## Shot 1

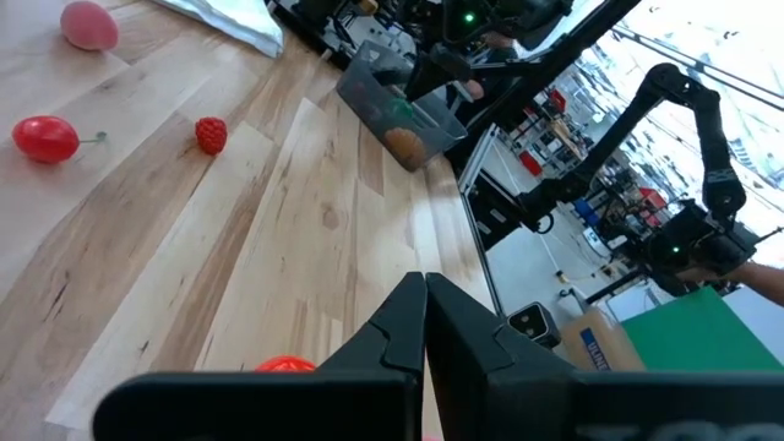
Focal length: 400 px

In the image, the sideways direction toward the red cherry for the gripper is left.
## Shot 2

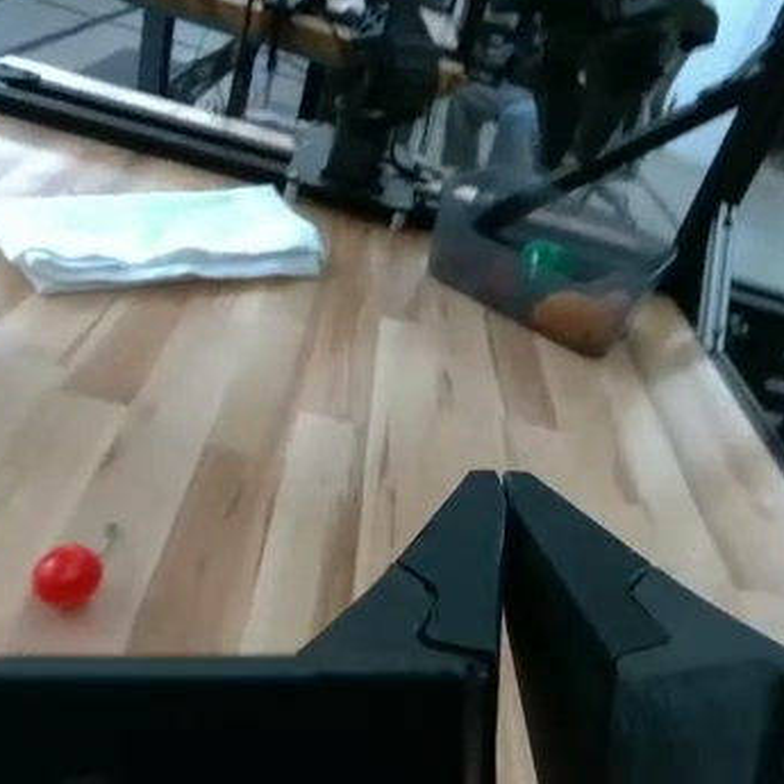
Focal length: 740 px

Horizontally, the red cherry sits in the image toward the left.
